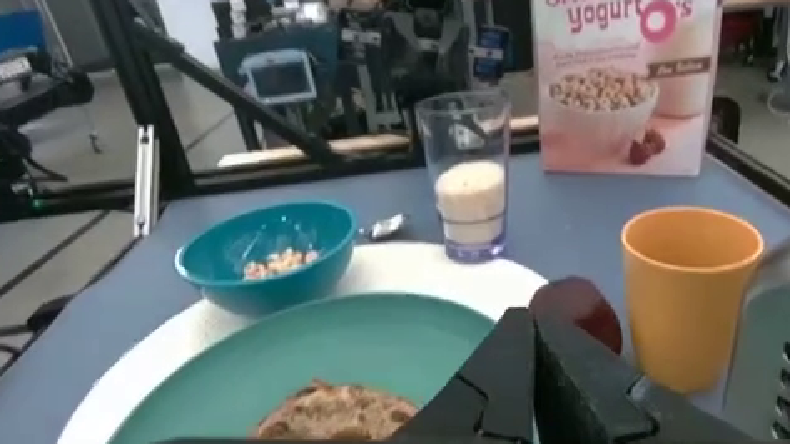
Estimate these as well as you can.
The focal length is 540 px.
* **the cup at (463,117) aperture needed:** 6.7 centimetres
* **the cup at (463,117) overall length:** 15.8 centimetres
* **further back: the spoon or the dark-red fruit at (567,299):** the spoon
